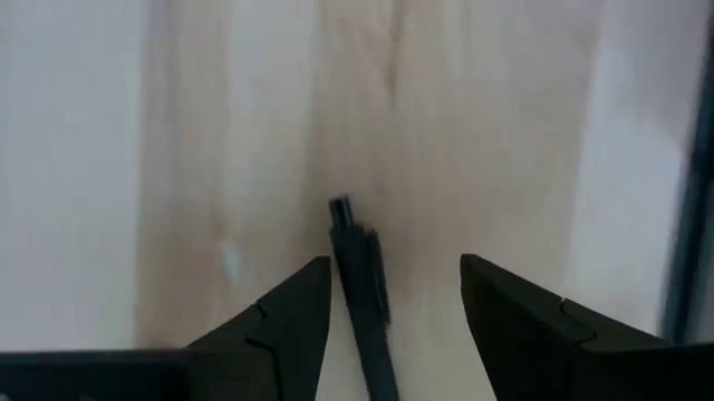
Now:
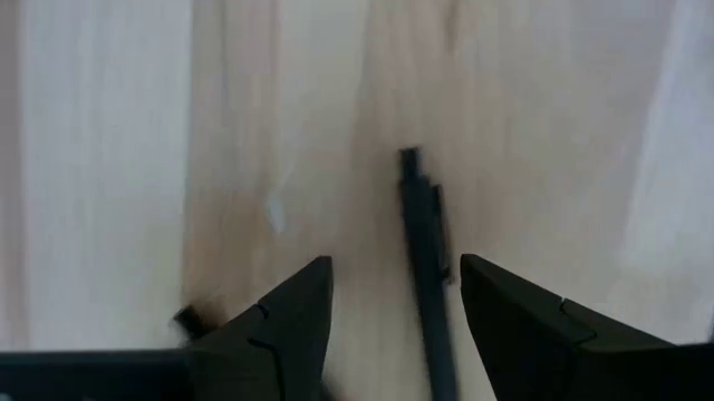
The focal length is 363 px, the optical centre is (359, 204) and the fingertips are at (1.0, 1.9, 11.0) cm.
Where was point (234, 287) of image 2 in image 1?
[190, 333]
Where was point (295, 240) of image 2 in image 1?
[248, 287]
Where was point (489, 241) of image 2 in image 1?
[424, 289]
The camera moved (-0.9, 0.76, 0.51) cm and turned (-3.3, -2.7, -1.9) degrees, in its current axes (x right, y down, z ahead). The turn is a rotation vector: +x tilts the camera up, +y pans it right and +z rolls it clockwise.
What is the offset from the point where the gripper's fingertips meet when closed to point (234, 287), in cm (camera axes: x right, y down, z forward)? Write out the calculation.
Same point in image 1: (190, 333)
Lens distortion: small
Without the rotation = (190, 333) rotated by (3.3, 2.7, 1.9) degrees = (210, 302)
Shift in x = 210 - 234 = -24 px
Pixels from centre = 210 - 359 = -149 px
Depth = (focal length · move right - pixels from centre · move ahead) / shift = (363 · (-0.9) - (-149) · 0.51) / (-24) = (-326.7 - (-75.99)) / (-24) = -250.71 / (-24) = 10.4 cm
Right of the camera = (x - centre x) · depth / focal length = (234 - 359) · 10.4 / 363 = -3.6 cm
Down from the camera = (y - centre y) · depth / focal length = (287 - 204) · 10.4 / 363 = 2.4 cm
Offset = (right, down, depth) - fingertips = (-3.6, 2.4, 10.4) - (1.0, 1.9, 11.0) = (-4.6, 0.5, -0.6) cm
If I closed now, would that point be between the fingertips? maybe
